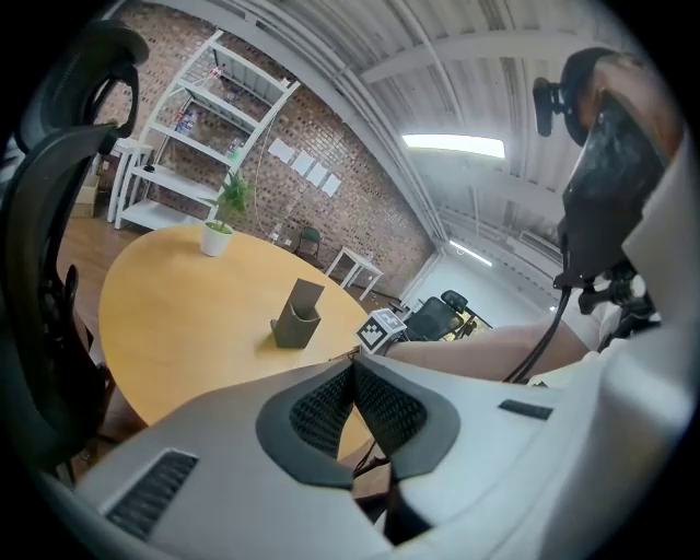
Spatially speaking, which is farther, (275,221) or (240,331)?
(275,221)

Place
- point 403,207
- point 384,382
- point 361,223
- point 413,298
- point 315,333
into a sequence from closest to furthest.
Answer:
point 384,382 < point 315,333 < point 361,223 < point 403,207 < point 413,298

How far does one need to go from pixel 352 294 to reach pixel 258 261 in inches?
110.97

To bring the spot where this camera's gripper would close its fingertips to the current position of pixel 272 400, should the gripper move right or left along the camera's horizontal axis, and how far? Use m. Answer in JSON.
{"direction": "left", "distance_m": 0.041}

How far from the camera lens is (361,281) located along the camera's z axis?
12.974 ft

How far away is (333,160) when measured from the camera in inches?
83.25

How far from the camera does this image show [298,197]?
2172mm

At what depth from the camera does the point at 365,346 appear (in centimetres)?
32.2

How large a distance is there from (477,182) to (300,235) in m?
2.797

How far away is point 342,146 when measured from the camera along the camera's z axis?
205.5 centimetres

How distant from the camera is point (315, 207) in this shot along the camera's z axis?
240.4 cm

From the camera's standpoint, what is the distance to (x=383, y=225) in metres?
3.411

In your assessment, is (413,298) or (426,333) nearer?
(426,333)

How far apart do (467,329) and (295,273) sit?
14.381ft

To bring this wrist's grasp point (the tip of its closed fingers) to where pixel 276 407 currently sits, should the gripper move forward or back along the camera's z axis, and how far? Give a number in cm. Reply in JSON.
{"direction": "back", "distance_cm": 5.8}

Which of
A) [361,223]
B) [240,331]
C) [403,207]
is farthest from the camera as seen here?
[403,207]

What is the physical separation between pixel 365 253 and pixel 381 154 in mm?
1951

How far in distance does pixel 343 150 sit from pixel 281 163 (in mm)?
948

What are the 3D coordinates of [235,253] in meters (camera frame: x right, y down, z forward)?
(-0.461, -0.097, 0.575)

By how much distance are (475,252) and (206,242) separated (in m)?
4.831

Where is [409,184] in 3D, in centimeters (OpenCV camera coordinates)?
(112.7, -182.0, 287.1)

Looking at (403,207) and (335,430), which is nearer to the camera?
(335,430)

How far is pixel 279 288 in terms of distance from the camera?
1.921ft

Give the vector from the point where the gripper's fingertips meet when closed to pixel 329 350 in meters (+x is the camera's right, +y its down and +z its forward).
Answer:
(-0.073, 0.164, 0.355)

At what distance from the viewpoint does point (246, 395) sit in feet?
0.186

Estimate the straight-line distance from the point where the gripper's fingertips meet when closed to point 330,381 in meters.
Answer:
0.036

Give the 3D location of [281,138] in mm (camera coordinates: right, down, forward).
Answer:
(-870, -1735, 1601)
